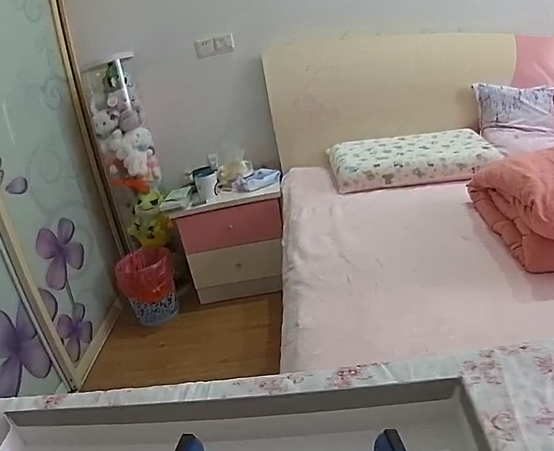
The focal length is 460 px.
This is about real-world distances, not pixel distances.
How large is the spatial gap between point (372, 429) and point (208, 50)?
2.03 m

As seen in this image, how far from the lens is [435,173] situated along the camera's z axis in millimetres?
1619

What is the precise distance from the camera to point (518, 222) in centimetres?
108.1

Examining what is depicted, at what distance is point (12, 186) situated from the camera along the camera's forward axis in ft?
4.77

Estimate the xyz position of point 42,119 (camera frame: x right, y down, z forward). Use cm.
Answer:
(-96.8, -48.7, 171.8)

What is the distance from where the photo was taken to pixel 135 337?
1869mm

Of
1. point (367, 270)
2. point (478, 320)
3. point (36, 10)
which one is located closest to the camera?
point (478, 320)

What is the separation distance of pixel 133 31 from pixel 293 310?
163.8 centimetres

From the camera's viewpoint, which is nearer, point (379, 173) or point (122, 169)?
point (379, 173)

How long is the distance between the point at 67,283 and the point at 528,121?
6.842ft

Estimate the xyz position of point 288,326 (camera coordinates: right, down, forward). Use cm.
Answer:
(2.6, 21.7, 97.5)

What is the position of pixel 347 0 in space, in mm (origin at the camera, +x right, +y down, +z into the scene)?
(304, -1047, 1906)

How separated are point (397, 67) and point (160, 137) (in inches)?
44.57

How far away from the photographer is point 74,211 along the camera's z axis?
188.3 centimetres

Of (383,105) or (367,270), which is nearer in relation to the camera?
(367,270)

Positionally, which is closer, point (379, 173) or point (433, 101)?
point (379, 173)

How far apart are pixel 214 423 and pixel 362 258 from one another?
95.8cm

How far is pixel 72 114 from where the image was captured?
1982 millimetres

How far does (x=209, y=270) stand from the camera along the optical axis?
196.9 centimetres

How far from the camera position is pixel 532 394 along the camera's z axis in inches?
9.97

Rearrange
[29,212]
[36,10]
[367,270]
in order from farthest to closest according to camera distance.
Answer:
[36,10] > [29,212] > [367,270]

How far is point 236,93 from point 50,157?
870 millimetres

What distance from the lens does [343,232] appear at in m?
1.36
